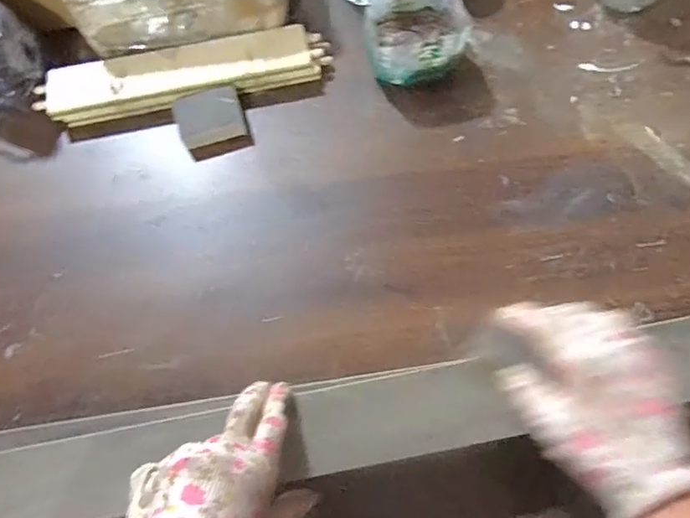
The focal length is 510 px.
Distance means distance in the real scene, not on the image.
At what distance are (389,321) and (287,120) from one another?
0.822ft

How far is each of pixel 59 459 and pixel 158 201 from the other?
263 mm

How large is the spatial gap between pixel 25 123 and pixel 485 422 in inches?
22.09

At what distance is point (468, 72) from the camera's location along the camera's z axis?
57.6 centimetres

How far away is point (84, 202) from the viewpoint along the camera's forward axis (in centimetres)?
53.9

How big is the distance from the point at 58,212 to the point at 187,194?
0.137 meters

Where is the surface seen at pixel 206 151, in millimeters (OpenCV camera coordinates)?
(-150, -116, 547)

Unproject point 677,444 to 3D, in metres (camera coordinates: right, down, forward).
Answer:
(0.187, 0.104, 0.286)

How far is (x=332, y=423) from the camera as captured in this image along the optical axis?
38.9 centimetres

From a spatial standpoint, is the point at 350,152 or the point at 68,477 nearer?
the point at 68,477

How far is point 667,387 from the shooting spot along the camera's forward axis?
0.301 meters

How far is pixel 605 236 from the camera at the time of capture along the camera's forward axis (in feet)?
1.667

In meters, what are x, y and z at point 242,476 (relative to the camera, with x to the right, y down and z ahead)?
(-0.064, 0.136, 0.317)

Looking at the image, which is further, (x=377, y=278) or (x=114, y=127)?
(x=114, y=127)

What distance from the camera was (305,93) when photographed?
22.51 inches

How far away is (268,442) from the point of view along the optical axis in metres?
0.341

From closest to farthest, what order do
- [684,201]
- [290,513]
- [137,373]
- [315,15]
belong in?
[290,513], [137,373], [684,201], [315,15]

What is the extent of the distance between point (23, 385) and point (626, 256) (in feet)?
1.943

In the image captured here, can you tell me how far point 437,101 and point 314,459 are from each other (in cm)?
39.5

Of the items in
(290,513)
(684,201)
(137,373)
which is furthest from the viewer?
(684,201)

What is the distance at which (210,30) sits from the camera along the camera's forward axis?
552mm

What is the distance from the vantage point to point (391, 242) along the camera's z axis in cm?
51.0
